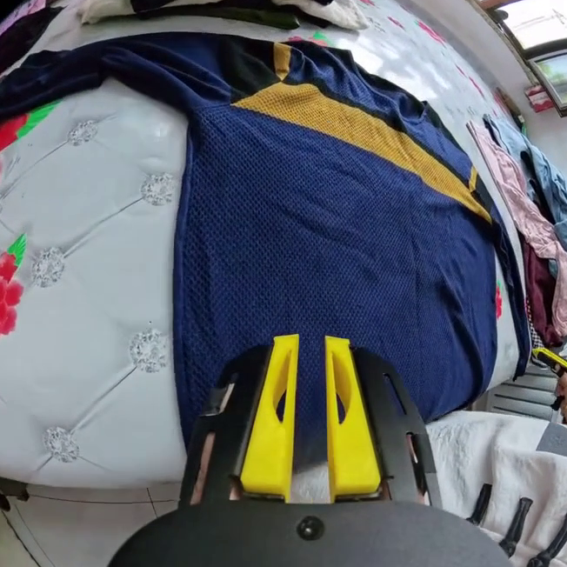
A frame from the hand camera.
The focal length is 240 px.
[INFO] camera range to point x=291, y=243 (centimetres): 26.3
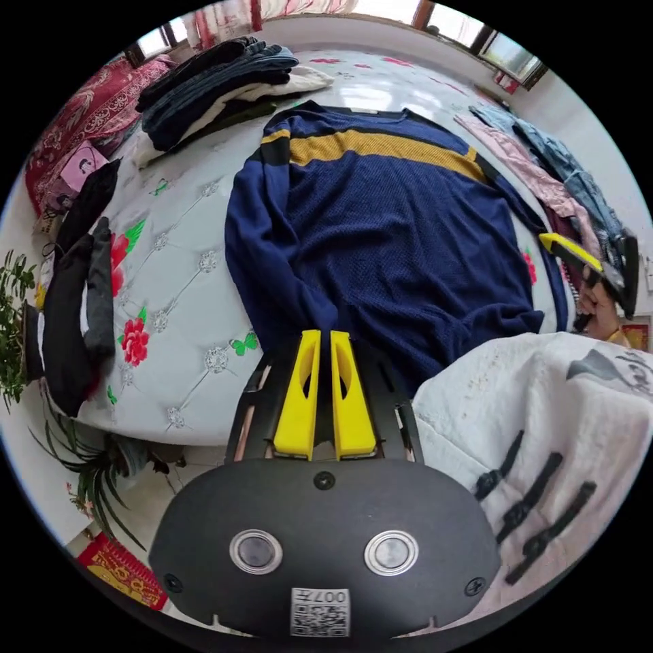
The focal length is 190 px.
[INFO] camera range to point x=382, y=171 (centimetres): 26.7
